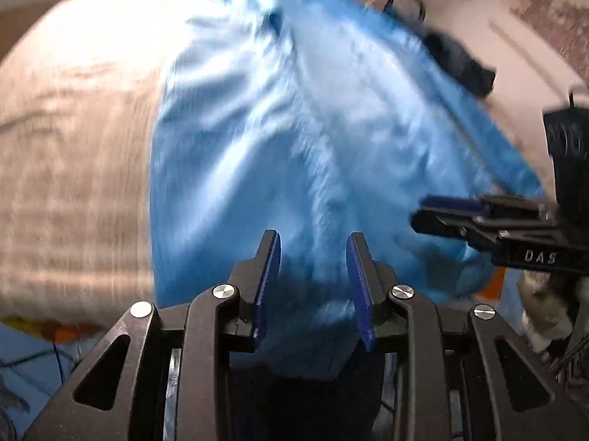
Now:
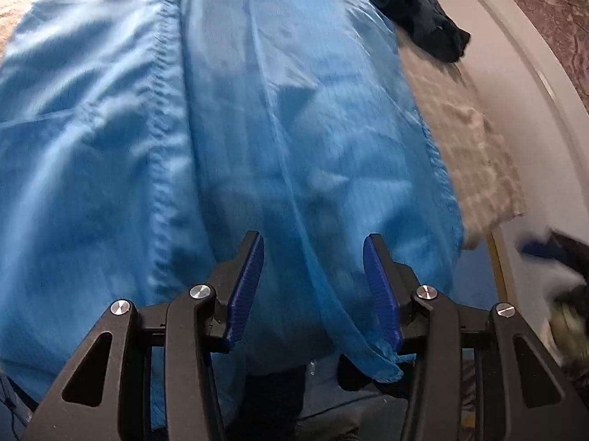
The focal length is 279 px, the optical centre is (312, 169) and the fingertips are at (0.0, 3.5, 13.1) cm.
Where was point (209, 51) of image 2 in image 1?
[320, 94]
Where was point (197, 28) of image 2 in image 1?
[308, 79]
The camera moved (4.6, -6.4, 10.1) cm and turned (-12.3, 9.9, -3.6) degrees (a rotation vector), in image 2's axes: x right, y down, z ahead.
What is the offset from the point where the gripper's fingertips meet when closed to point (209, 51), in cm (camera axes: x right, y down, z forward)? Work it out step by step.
In image 1: (320, 94)
Lens distortion: too large to triangulate
Estimated depth ≈ 19.6 cm
Right of the camera ≈ -8.1 cm
Down from the camera ≈ -9.4 cm
Offset = (right, down, depth) - fingertips = (-8.1, -9.4, 19.6) - (0.0, 3.5, 13.1) = (-8.1, -12.9, 6.5) cm
Between the fingers? no
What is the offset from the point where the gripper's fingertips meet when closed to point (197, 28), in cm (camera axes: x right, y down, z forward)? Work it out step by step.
In image 1: (308, 79)
Lens distortion: too large to triangulate
Estimated depth ≈ 19.6 cm
Right of the camera ≈ -9.5 cm
Down from the camera ≈ -11.7 cm
Offset = (right, down, depth) - fingertips = (-9.5, -11.7, 19.6) - (0.0, 3.5, 13.1) = (-9.5, -15.2, 6.5) cm
Between the fingers? no
